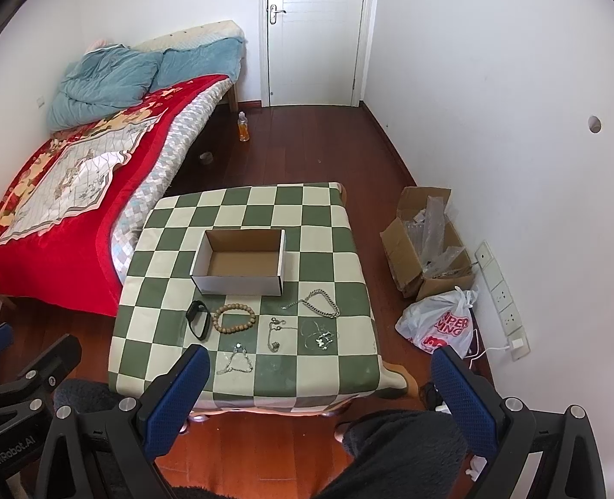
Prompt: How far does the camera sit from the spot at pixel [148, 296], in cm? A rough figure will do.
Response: That's 52 cm.

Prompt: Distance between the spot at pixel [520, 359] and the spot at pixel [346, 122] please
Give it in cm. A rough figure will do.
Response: approx 208 cm

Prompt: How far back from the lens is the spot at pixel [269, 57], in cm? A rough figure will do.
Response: Maybe 190 cm.

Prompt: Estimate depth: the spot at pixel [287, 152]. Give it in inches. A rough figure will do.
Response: 67 in, roughly.

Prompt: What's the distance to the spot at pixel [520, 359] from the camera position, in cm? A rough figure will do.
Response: That's 59 cm.

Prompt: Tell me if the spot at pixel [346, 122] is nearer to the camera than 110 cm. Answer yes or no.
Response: No.

